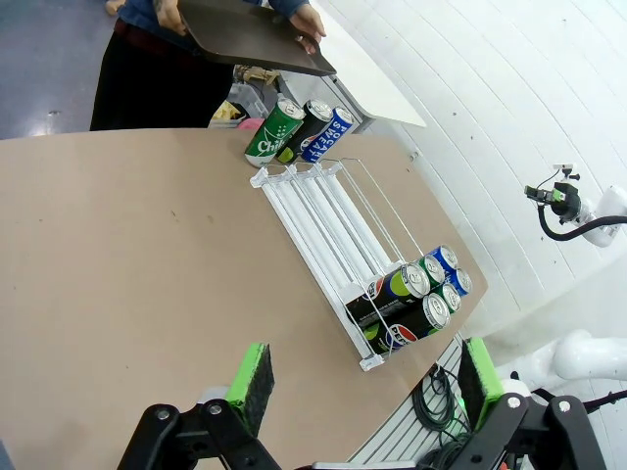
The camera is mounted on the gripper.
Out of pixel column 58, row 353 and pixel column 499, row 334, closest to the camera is pixel column 58, row 353.
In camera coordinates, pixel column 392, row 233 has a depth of 2.7 ft.
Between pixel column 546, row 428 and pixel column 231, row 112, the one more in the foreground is pixel column 546, row 428.
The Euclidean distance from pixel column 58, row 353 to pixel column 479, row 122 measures 6.5 ft.
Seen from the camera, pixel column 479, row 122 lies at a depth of 5.6 ft.
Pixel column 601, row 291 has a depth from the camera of 4.5 ft.
